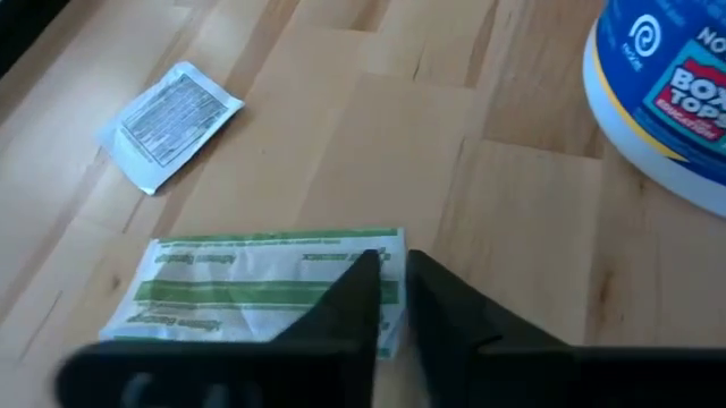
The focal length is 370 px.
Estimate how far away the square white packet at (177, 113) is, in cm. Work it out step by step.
Actual span ≈ 5.6 cm
Edges: (120, 169), (212, 80)
Span in pixels = sqrt((212 - 120)^2 + (169 - 80)^2) = 128 px
Depth = focal length * actual span / span in pixels = 370 * 5.6 / 128 = 16.2 cm
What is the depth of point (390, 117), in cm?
14.4
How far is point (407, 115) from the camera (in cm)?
14.3
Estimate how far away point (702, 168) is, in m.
0.099
